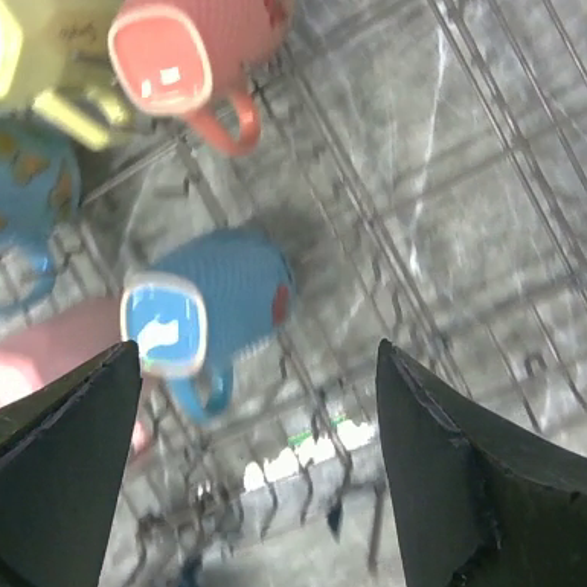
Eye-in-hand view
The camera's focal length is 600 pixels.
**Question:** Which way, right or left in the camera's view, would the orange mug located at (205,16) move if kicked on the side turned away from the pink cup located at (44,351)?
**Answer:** left

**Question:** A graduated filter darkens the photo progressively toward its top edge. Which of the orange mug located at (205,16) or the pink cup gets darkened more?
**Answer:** the orange mug

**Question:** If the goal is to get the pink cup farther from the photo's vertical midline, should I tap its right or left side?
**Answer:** right

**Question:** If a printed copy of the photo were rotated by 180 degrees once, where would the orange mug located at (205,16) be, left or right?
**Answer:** right

